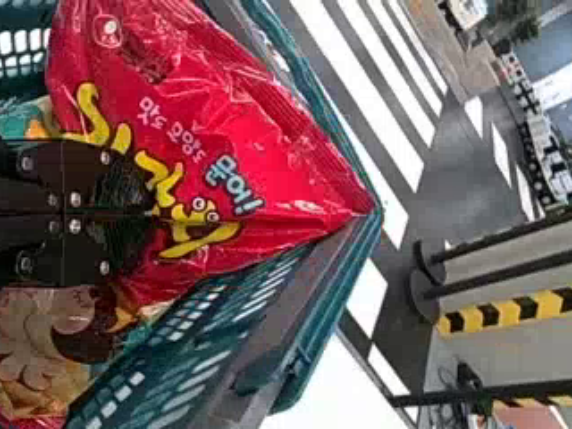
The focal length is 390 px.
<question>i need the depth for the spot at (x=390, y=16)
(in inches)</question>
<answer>179.4 in</answer>
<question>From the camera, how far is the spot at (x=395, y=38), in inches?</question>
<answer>171.2 in</answer>
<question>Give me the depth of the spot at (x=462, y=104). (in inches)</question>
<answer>229.1 in</answer>
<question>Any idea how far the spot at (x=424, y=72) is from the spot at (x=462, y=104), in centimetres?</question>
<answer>141.6 cm</answer>
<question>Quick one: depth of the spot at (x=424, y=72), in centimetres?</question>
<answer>475.4 cm</answer>
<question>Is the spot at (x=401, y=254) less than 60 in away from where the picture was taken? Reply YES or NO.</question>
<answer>NO</answer>
